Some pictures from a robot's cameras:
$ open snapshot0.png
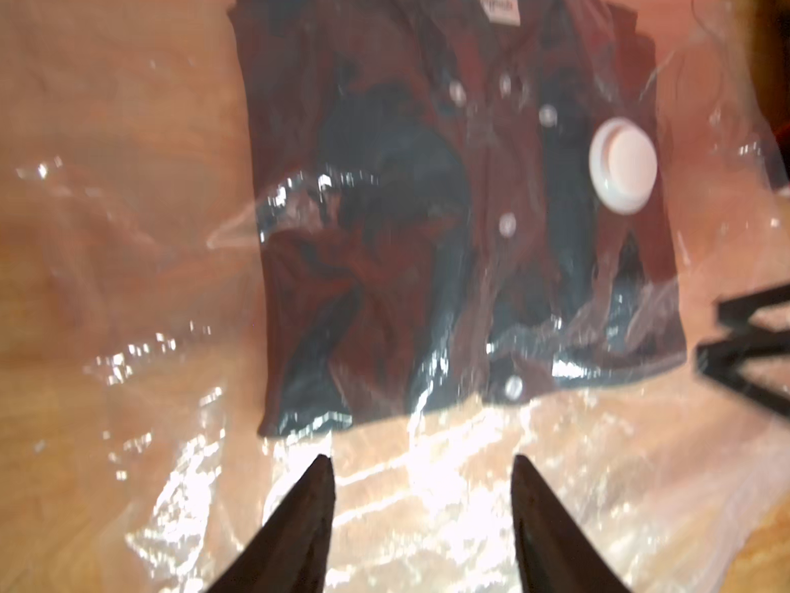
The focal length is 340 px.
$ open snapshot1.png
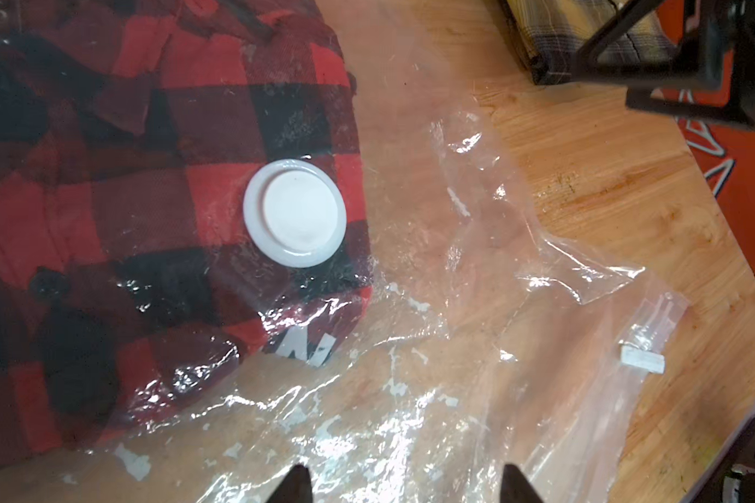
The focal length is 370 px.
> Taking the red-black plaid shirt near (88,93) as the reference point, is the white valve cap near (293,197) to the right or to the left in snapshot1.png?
Right
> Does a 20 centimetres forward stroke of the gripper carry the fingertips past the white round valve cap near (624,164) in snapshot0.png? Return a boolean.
True
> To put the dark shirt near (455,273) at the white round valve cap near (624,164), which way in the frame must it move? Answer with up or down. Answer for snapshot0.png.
Up
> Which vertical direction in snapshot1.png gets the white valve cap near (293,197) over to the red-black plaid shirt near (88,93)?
Up
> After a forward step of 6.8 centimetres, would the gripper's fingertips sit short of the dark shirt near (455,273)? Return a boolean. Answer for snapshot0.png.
True
